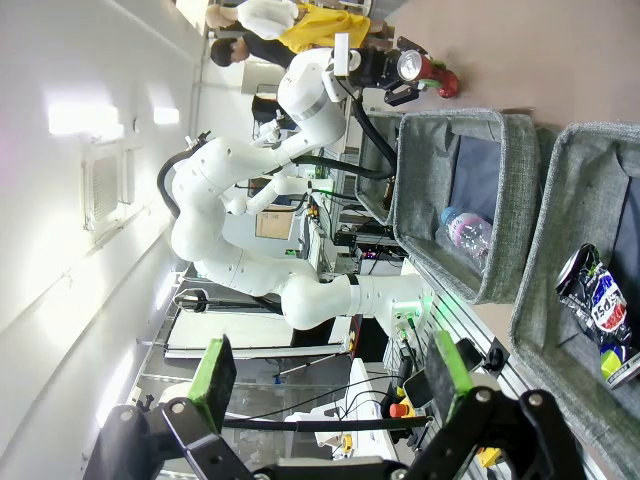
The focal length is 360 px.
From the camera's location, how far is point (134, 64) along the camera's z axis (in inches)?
115.21

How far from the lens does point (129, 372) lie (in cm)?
317.2

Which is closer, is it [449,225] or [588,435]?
[588,435]

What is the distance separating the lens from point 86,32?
6.425 feet

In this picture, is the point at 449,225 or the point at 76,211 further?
the point at 76,211

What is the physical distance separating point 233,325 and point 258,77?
13.141 ft

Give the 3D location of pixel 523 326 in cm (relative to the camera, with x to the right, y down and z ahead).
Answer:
(20.1, 7.8, 31.4)

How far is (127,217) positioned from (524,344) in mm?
3642

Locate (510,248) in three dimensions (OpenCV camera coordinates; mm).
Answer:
(206, 1, 356)

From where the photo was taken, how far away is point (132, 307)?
340.1 cm

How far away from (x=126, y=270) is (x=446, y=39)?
3452 millimetres

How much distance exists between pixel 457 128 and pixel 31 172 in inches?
90.18

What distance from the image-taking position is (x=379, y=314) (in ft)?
3.307

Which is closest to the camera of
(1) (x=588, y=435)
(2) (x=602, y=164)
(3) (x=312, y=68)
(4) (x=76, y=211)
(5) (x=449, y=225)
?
(1) (x=588, y=435)

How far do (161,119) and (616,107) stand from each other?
4.511 metres

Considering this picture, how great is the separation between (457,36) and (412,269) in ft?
2.220

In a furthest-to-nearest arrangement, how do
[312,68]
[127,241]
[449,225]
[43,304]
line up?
[127,241], [43,304], [312,68], [449,225]

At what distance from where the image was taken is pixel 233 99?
17.884 feet

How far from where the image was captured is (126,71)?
2780mm

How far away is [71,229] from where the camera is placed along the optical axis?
219.9 centimetres

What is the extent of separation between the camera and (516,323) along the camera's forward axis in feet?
1.025

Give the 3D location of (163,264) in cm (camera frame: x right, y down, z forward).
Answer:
(-204.2, 22.1, 440.5)

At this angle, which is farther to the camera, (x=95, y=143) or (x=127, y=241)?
(x=127, y=241)
